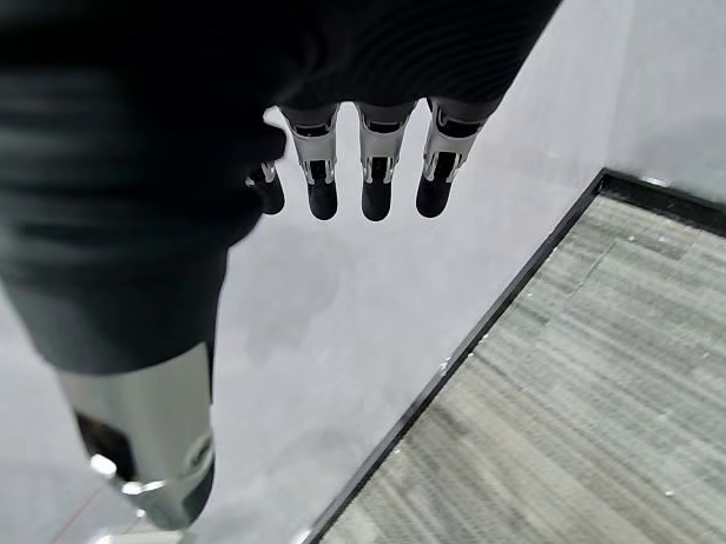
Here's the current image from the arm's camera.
From the camera, how far is the surface at column 377, row 176?
a) 152 mm b) 272 mm
=> a) 152 mm
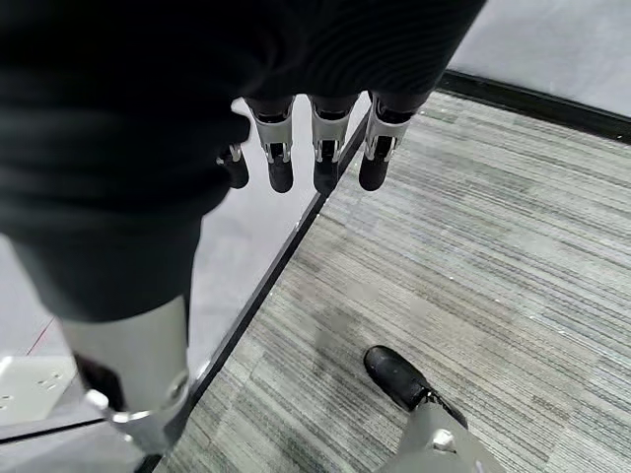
From the camera, how far is the surface at column 231, row 437?
a) 1300 mm b) 632 mm c) 307 mm d) 149 mm
=> b) 632 mm
